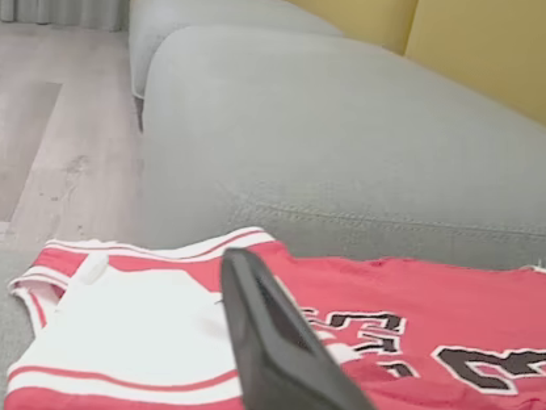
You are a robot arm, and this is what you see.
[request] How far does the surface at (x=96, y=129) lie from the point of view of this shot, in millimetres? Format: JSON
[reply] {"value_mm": 1833}
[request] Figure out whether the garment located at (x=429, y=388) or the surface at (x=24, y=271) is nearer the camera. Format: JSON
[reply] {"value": "garment located at (x=429, y=388)"}
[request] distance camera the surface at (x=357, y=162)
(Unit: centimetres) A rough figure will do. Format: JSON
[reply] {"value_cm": 73}
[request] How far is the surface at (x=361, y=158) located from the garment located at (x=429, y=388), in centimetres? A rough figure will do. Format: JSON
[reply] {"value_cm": 46}
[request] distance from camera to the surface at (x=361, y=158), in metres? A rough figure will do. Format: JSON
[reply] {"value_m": 0.74}
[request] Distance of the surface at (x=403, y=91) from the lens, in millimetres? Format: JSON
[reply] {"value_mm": 1068}
